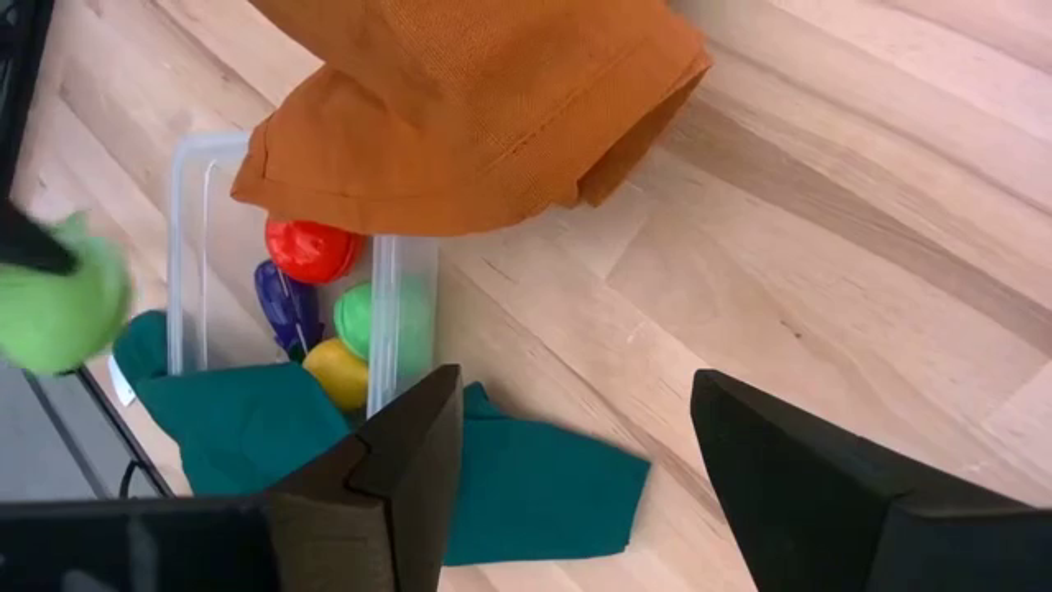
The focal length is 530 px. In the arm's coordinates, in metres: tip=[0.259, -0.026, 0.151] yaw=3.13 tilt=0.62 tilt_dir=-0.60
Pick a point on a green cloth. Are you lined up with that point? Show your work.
Green cloth: pixel (549, 492)
Spot straight below the gripper: (723, 334)
Gap right in the picture ≈ -0.085 m
Gap up in the picture ≈ -0.087 m
Picture right, in the arm's axes = (cos(yaw), sin(yaw)) = (cos(3.13), sin(3.13)) = (-1.000, 0.012)
Picture up, in the arm's axes = (-sin(yaw), cos(yaw)) = (-0.012, -1.000)
Move = gap right × picture right + gap up × picture up = -0.085 × (-1.000, 0.012) + (-0.087) × (-0.012, -1.000) = (0.086, 0.086) m
Target = tip + move = (0.259, -0.026) + (0.086, 0.086) = (0.345, 0.060) m
Length of the move = √(0.086² + 0.086²) = 0.122 m
Lined up (within 0.02 m)? 0.122 ≥ 0.02, so no
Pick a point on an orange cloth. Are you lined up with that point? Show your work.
Orange cloth: pixel (484, 107)
Spot straight below the gripper: (723, 334)
Gap right in the picture ≈ -0.015 m
Gap up in the picture ≈ 0.057 m
Picture right, in the arm's axes = (cos(yaw), sin(yaw)) = (cos(3.13), sin(3.13)) = (-1.000, 0.012)
Picture up, in the arm's axes = (-sin(yaw), cos(yaw)) = (-0.012, -1.000)
Move = gap right × picture right + gap up × picture up = -0.015 × (-1.000, 0.012) + 0.057 × (-0.012, -1.000) = (0.014, -0.057) m
Target = tip + move = (0.259, -0.026) + (0.014, -0.057) = (0.273, -0.083) m
Length of the move = √(0.014² + (-0.057)²) = 0.059 m
Lined up (within 0.02 m)? 0.059 ≥ 0.02, so no
